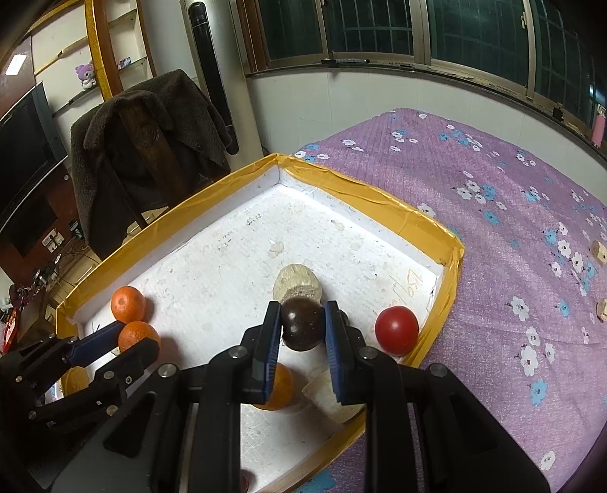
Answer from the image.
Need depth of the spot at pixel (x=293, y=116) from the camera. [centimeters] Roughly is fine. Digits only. 150
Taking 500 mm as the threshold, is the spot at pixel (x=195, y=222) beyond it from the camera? no
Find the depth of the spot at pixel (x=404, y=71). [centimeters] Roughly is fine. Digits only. 82
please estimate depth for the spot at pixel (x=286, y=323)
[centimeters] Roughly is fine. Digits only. 11
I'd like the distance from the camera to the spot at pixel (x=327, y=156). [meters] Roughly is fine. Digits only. 0.30
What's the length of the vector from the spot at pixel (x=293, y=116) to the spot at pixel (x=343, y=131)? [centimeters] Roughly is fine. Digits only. 134
